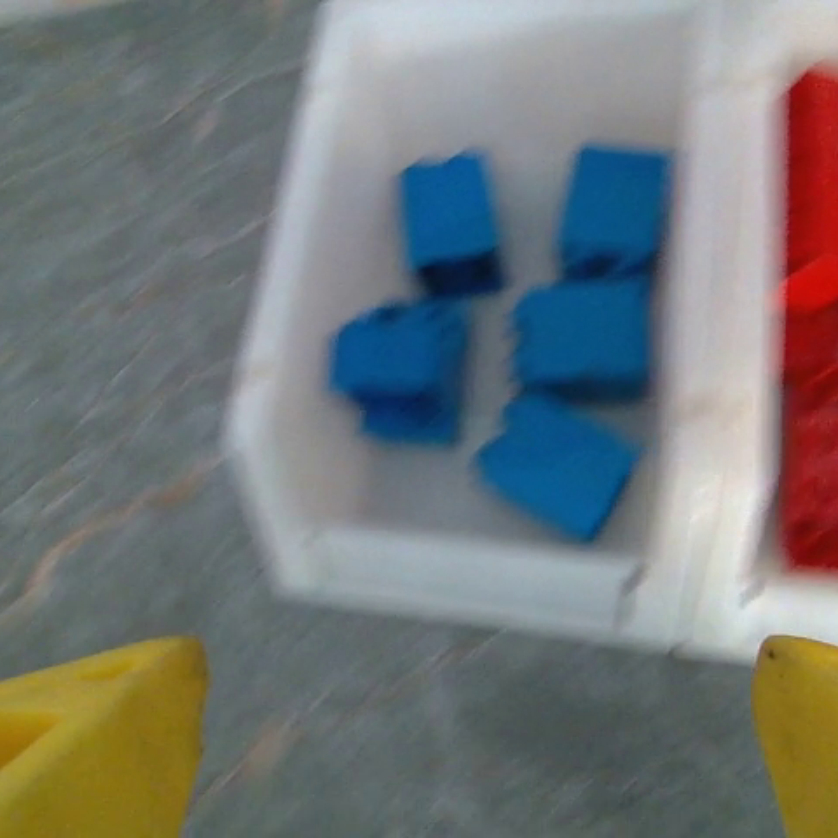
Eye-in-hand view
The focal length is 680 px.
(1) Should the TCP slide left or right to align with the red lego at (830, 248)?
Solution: Right
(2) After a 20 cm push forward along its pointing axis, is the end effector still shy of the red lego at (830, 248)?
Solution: No
